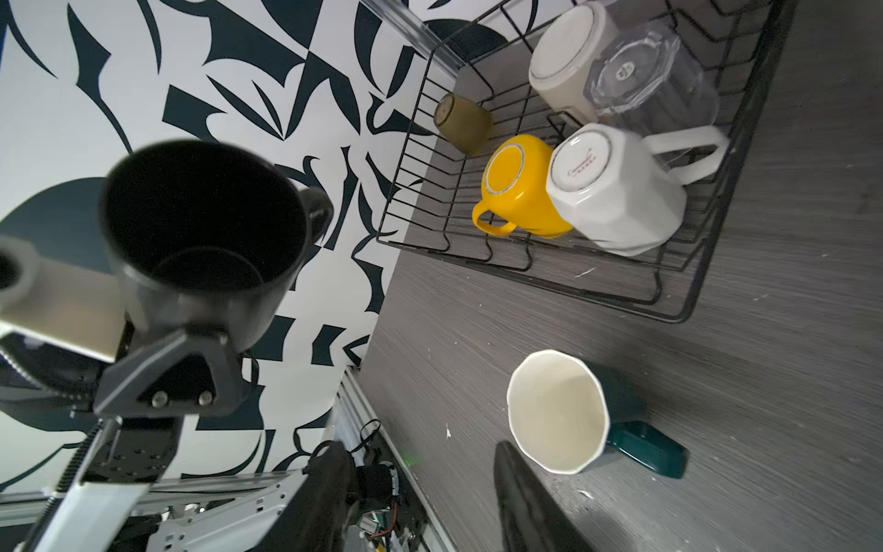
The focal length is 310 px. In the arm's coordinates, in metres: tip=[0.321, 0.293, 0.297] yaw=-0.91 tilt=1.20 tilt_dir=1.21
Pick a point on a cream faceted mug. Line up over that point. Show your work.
Cream faceted mug: pixel (616, 192)
Where the gripper would land: (667, 450)
Gap right in the image ≈ 0.030 m, after correcting for the viewing angle (in raw pixels, the point is left of the landing spot)
Gap up in the image ≈ 0.151 m
Image right, in the arm's axes = (cos(yaw), sin(yaw)) = (cos(-0.91), sin(-0.91)) = (0.614, -0.790)
Image up, in the arm's axes = (-sin(yaw), cos(yaw)) = (0.790, 0.614)
Move = gap right × image right + gap up × image up = 0.030 × (0.614, -0.790) + 0.151 × (0.790, 0.614) = (0.138, 0.069) m
Target = tip + move = (0.321, 0.293) + (0.138, 0.069) = (0.459, 0.362) m
Length of the move = √(0.138² + 0.069²) = 0.154 m
Lined up already (within 0.02 m)? 0.154 ≥ 0.02, so no
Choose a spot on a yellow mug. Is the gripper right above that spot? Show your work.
Yellow mug: pixel (521, 192)
Where the gripper would land: (667, 450)
Gap right in the image ≈ -0.045 m
Gap up in the image ≈ 0.202 m
Image right, in the arm's axes = (cos(yaw), sin(yaw)) = (cos(-0.91), sin(-0.91)) = (0.614, -0.790)
Image up, in the arm's axes = (-sin(yaw), cos(yaw)) = (0.790, 0.614)
Move = gap right × image right + gap up × image up = -0.045 × (0.614, -0.790) + 0.202 × (0.790, 0.614) = (0.132, 0.160) m
Target = tip + move = (0.321, 0.293) + (0.132, 0.160) = (0.453, 0.453) m
Length of the move = √(0.132² + 0.160²) = 0.207 m
Lined up (within 0.02 m)? 0.207 ≥ 0.02, so no
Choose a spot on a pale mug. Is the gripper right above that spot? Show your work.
Pale mug: pixel (568, 66)
Where the gripper would land: (667, 450)
Gap right in the image ≈ 0.020 m, after correcting for the viewing angle (in raw pixels, the point is left of the landing spot)
Gap up in the image ≈ 0.304 m
Image right, in the arm's axes = (cos(yaw), sin(yaw)) = (cos(-0.91), sin(-0.91)) = (0.614, -0.790)
Image up, in the arm's axes = (-sin(yaw), cos(yaw)) = (0.790, 0.614)
Move = gap right × image right + gap up × image up = 0.020 × (0.614, -0.790) + 0.304 × (0.790, 0.614) = (0.252, 0.171) m
Target = tip + move = (0.321, 0.293) + (0.252, 0.171) = (0.573, 0.464) m
Length of the move = √(0.252² + 0.171²) = 0.305 m
Lined up (within 0.02 m)? 0.305 ≥ 0.02, so no
